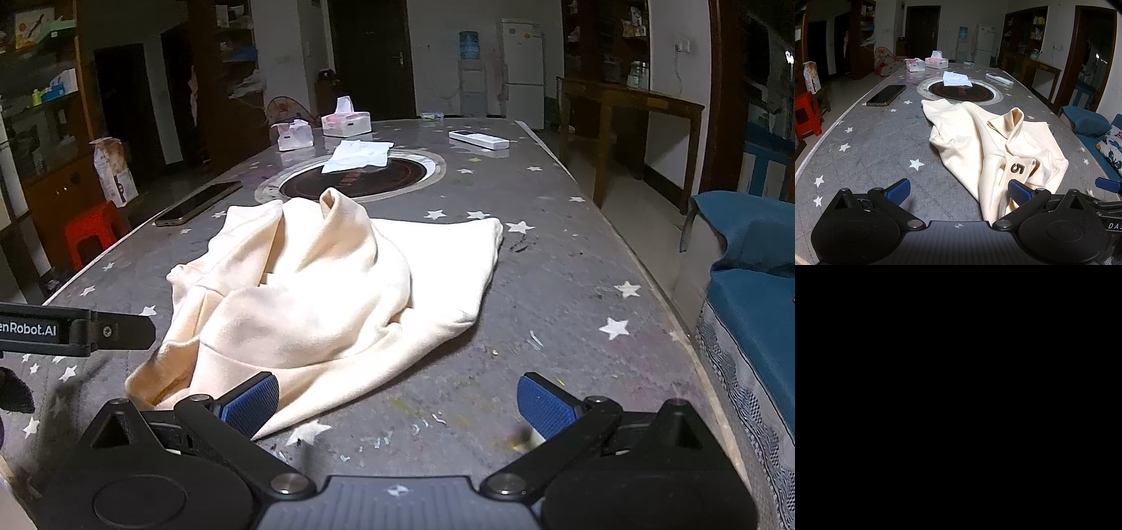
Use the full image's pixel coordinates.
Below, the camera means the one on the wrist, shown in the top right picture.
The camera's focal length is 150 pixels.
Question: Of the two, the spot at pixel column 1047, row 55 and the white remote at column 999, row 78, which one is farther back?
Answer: The spot at pixel column 1047, row 55.

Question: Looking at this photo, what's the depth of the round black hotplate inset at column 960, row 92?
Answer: 0.507 metres.

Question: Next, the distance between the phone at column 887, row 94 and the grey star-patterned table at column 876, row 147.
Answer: 0.245 metres.

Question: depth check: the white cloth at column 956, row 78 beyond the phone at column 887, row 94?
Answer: Yes.

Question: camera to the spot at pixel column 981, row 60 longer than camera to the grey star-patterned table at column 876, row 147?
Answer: Yes.

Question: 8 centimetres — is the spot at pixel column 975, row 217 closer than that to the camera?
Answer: No.

